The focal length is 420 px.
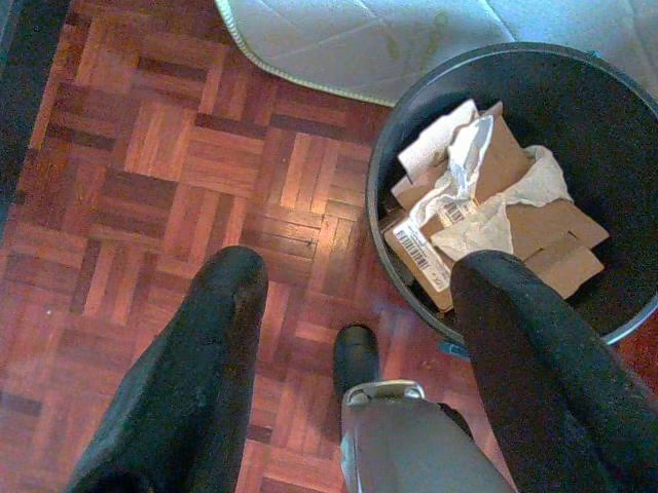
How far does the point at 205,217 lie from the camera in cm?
66.3

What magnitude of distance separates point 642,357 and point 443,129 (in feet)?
1.571

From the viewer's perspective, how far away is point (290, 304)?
649mm

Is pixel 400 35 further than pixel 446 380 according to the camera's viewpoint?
No

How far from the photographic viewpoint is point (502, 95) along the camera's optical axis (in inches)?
17.54

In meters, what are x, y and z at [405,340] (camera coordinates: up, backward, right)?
(-0.140, -0.639, 0.112)

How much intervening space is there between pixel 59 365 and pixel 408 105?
653 mm

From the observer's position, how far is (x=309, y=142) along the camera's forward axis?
26.13 inches

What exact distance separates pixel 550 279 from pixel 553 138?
0.165 metres

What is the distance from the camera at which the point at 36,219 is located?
2.212 feet

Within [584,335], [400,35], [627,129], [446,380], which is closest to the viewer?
[584,335]

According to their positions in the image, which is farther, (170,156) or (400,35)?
(170,156)

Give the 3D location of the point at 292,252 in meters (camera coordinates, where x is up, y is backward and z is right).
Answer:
(-0.005, -0.655, -0.062)

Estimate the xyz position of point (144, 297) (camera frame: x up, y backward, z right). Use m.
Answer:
(-0.076, -0.657, -0.297)

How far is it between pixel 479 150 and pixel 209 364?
0.467 meters

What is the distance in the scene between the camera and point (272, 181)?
663mm

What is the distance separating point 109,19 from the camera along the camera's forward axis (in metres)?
0.692

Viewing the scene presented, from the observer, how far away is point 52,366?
654 mm

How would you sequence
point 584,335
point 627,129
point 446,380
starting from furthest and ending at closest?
point 446,380
point 627,129
point 584,335

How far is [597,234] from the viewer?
45.0cm

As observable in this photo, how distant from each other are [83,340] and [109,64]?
0.456 m

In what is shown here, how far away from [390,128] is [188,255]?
41.4cm

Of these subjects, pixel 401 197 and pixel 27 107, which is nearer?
pixel 401 197
